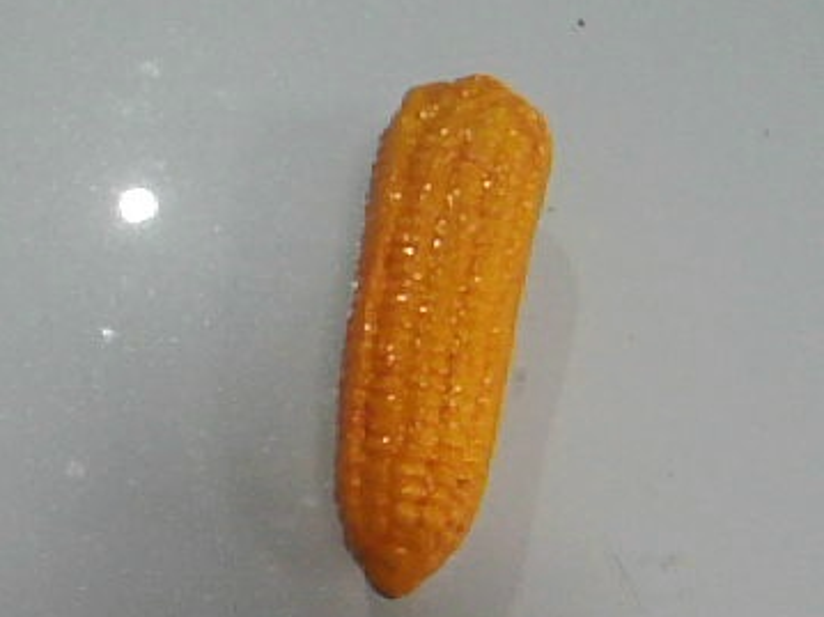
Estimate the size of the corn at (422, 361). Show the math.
Real size ≈ 13.4 cm
Edges: (377, 590), (480, 77)
Size in pixels = √((480 − 377)² + (590 − 77)²) = 523 px
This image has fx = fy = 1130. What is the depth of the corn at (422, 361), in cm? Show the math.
Depth = focal length × real size / size in pixels = 1130 × 13.4 / 523 = 29.0 cm
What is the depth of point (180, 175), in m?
0.336
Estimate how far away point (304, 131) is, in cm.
33.9
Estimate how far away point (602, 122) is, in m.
0.334
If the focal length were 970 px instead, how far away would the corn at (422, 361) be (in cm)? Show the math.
Depth = focal length × real size / size in pixels = 970 × 13.4 / 523 = 24.9 cm
